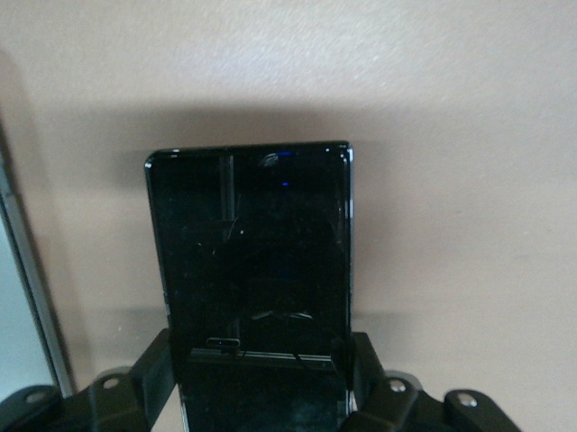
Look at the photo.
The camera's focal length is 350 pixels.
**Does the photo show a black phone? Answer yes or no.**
yes

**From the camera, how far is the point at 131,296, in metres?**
0.152 m

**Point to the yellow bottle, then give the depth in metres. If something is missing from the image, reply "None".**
None

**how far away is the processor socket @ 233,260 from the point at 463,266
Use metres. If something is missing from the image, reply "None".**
None

